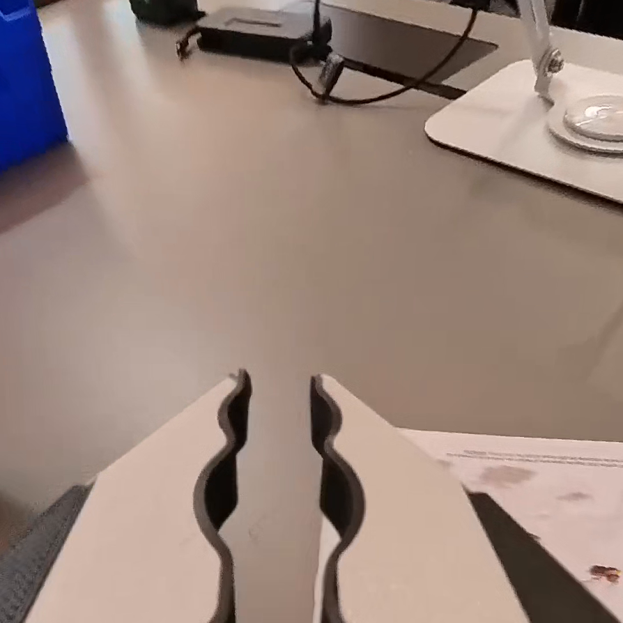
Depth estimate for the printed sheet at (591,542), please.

Close to 21.6 cm.

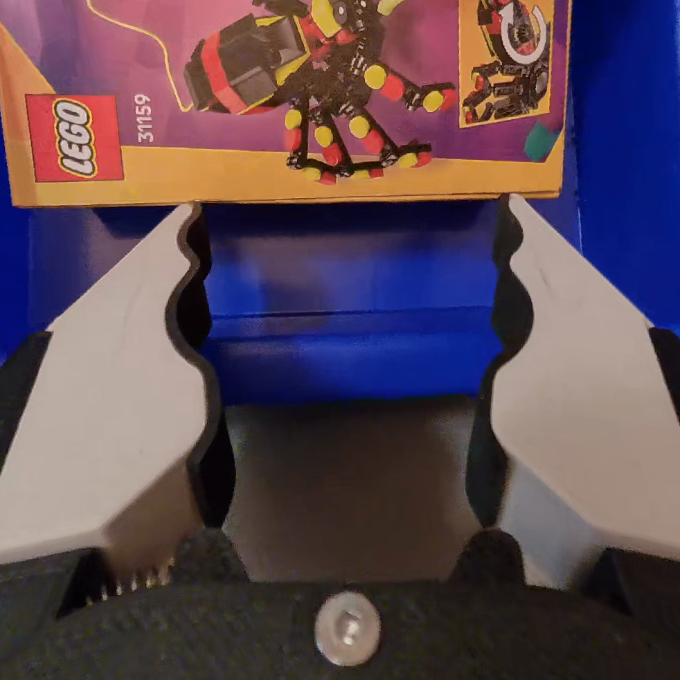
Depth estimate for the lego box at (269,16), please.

Close to 11.8 cm.

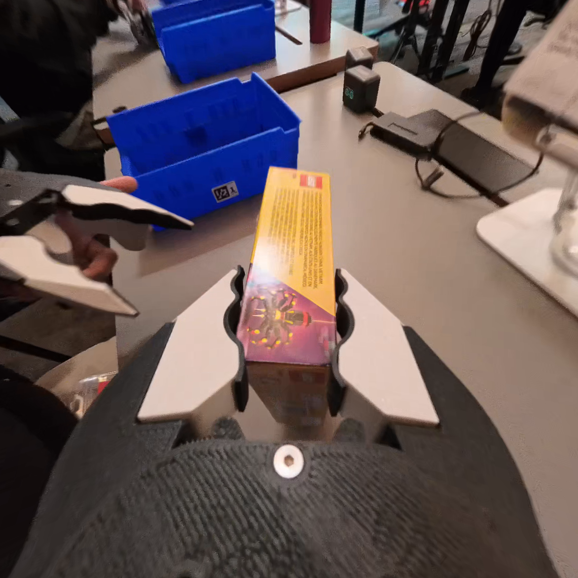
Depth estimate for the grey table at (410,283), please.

Close to 32.2 cm.

